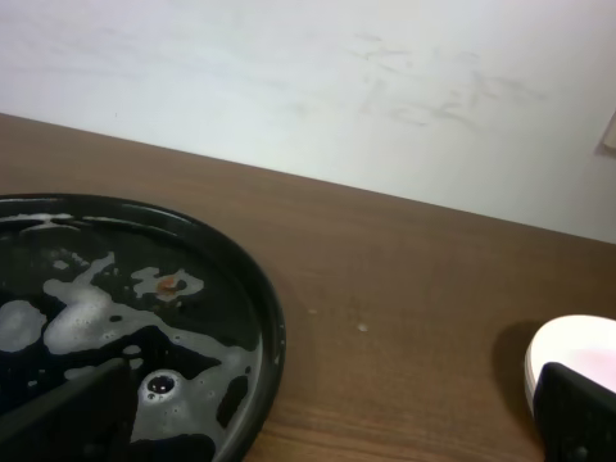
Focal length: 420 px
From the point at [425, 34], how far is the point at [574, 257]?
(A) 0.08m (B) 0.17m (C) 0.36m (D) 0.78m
(C)

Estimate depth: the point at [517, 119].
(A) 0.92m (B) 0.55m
(B)

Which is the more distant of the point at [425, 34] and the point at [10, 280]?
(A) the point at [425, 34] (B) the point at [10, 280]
(A)

